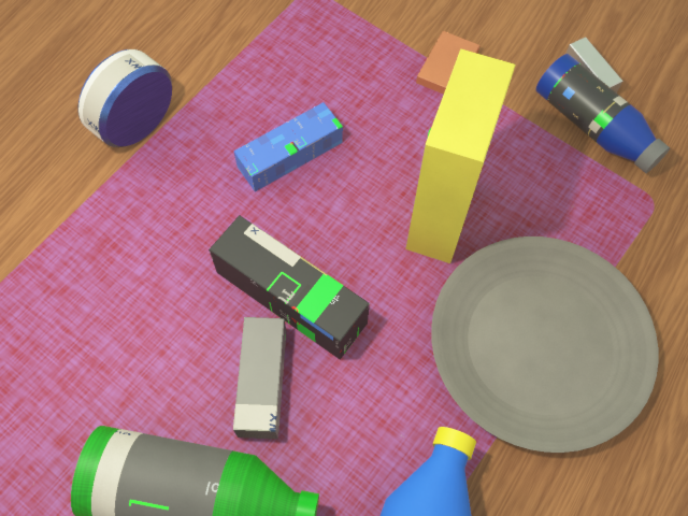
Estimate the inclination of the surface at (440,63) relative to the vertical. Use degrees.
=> 90
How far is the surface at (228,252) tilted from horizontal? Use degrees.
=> 0
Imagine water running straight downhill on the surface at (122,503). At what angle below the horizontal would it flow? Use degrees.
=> 38
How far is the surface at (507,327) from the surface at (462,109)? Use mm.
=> 205
